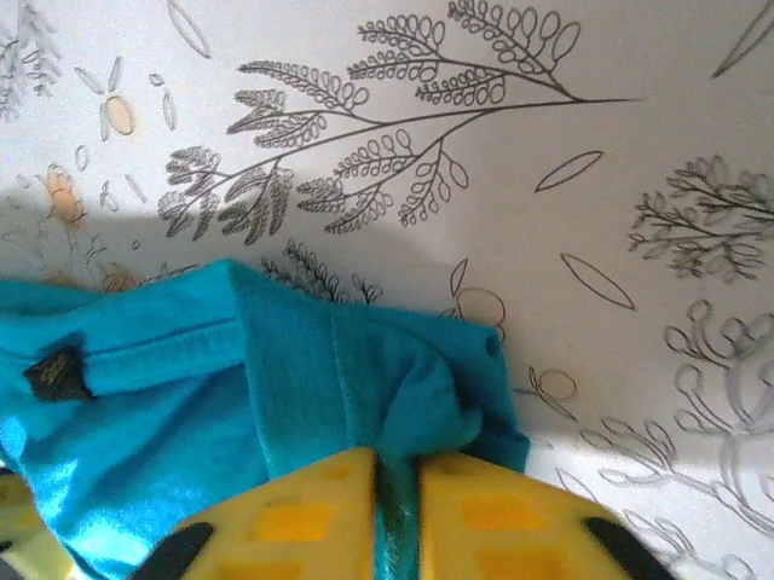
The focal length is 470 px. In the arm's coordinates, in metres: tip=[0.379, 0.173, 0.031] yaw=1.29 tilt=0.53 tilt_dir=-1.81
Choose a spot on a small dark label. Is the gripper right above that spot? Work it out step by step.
Small dark label: pixel (57, 377)
Where the gripper would land: (396, 469)
Offset right in the picture ≈ -0.093 m
Offset up in the picture ≈ -0.001 m
Picture right, in the arm's axes = (cos(yaw), sin(yaw)) = (cos(1.29), sin(1.29)) = (0.277, 0.961)
Picture up, in the arm's axes = (-sin(yaw), cos(yaw)) = (-0.961, 0.277)
Move = offset right × picture right + offset up × picture up = -0.093 × (0.277, 0.961) + (-0.001) × (-0.961, 0.277) = (-0.025, -0.090) m
Target = tip + move = (0.379, 0.173) + (-0.025, -0.090) = (0.354, 0.083) m
Length of the move = √((-0.025)² + (-0.090)²) = 0.093 m
Lined up (within 0.02 m)? 0.093 ≥ 0.02, so no
